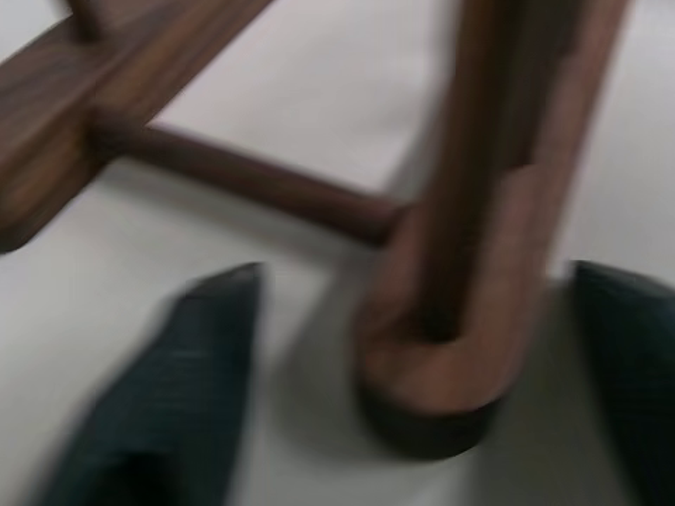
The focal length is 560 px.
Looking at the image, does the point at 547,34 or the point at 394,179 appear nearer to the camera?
the point at 547,34

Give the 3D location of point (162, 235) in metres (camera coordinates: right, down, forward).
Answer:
(-0.035, -0.004, 0.112)

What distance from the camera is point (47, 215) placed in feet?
0.38

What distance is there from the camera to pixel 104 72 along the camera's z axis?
0.12 metres

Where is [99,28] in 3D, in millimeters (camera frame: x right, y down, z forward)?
(-55, -52, 130)

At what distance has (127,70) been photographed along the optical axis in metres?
0.13

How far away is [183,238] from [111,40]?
56 mm

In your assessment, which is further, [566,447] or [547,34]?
[566,447]

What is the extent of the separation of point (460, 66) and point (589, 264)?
0.172 ft

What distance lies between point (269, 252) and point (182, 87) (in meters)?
0.06

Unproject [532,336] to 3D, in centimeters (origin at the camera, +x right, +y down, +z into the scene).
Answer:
(3.3, 1.4, 9.3)

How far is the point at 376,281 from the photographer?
0.10 meters

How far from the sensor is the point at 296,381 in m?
0.09

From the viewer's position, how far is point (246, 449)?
0.284 feet

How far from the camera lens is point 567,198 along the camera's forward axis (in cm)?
10.1

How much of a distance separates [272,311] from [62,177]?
56 millimetres

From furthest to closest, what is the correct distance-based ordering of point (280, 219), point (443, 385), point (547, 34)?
point (280, 219) > point (443, 385) > point (547, 34)

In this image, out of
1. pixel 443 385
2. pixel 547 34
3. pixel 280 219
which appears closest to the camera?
pixel 547 34

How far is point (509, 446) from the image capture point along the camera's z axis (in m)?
0.08

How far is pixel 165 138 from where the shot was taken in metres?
0.12

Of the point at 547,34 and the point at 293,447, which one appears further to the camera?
the point at 293,447

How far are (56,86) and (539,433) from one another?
4.56 inches

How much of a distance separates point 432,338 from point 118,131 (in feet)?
0.27
